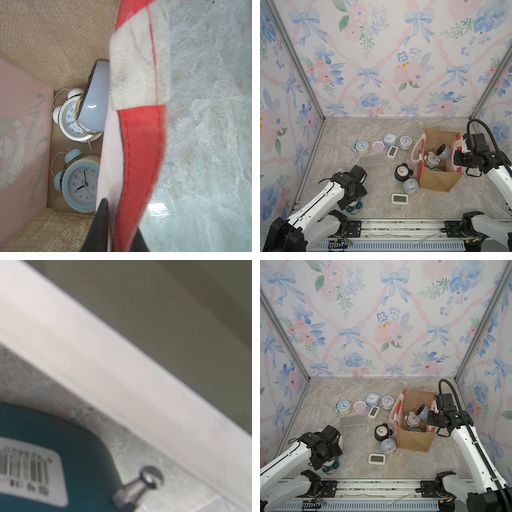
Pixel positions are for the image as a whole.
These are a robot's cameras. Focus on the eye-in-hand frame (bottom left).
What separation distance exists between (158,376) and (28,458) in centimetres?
3.7

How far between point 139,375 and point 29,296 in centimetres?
2.5

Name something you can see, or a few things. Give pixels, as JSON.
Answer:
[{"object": "large white digital clock", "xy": [198, 265]}]

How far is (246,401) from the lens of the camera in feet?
0.25

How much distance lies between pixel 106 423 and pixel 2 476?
5.5 centimetres

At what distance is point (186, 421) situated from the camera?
0.07 m

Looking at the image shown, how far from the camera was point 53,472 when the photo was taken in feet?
0.26

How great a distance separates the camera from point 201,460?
75 mm

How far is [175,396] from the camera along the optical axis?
6.9cm

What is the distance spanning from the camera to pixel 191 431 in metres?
0.07

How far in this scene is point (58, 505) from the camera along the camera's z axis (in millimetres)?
71

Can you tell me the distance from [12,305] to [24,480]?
3.9 cm

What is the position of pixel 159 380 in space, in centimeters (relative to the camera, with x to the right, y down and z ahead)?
(0.5, -0.1, 6.7)

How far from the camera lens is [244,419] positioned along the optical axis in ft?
0.25

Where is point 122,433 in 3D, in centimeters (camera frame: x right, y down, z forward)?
(-0.2, 1.6, 12.3)
